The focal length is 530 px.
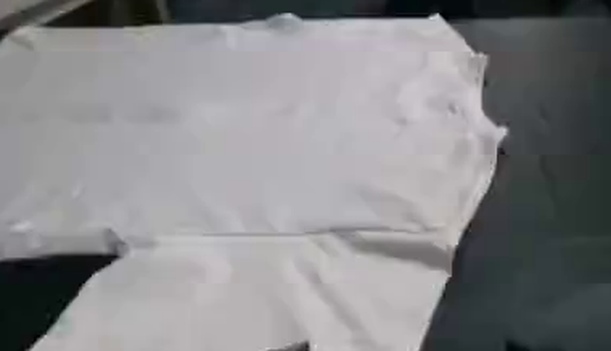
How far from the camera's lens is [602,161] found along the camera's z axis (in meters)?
0.378

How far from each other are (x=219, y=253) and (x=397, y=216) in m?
0.116

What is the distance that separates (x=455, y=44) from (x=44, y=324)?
502mm

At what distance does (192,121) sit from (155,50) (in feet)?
0.727

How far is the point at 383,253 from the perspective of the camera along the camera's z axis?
12.50 inches

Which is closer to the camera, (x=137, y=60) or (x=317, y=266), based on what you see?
(x=317, y=266)

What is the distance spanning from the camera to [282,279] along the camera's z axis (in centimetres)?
30.9

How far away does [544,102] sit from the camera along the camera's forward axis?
47.6 centimetres

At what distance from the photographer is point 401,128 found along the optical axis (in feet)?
1.499

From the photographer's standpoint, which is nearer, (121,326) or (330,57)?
(121,326)

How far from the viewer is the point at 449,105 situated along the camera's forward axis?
48.2 cm

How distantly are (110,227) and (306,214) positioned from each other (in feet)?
0.438

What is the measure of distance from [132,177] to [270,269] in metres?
0.170

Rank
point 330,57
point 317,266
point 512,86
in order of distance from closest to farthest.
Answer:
point 317,266
point 512,86
point 330,57

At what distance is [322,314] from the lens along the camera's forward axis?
0.923ft

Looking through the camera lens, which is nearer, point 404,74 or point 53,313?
point 53,313

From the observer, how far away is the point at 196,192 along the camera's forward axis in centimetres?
40.4

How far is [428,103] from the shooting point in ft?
1.609

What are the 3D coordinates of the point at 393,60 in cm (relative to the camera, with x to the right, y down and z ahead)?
(9.9, -12.8, 59.1)

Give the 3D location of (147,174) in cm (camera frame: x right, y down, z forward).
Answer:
(-12.2, 0.1, 43.6)

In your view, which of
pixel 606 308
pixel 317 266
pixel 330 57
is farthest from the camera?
pixel 330 57

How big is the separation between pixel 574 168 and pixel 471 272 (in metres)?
0.146

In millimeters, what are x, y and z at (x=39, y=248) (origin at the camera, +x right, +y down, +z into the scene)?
(-173, 49, 370)
